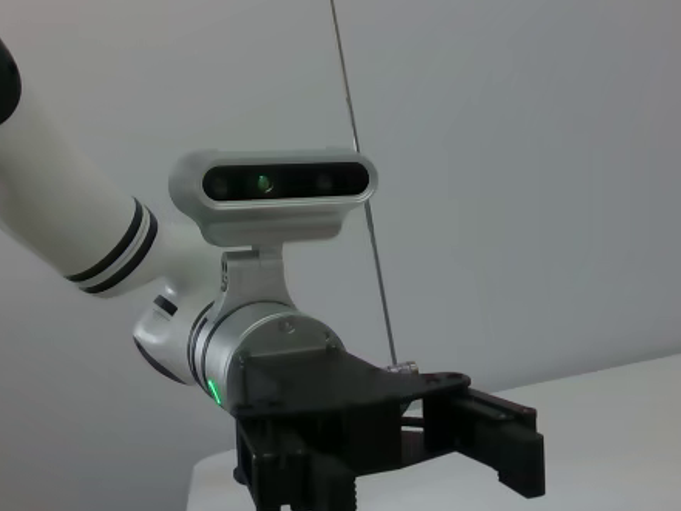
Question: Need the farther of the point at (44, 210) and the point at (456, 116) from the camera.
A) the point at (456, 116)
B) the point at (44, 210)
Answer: A

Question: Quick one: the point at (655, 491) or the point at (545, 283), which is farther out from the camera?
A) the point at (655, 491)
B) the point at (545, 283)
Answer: B

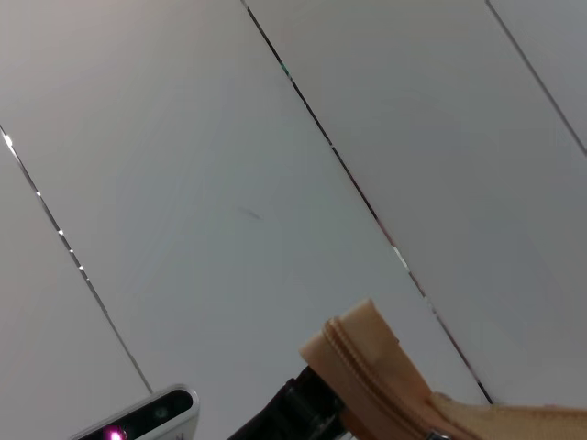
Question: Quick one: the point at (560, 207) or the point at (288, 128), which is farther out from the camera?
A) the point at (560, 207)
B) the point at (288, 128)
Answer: B

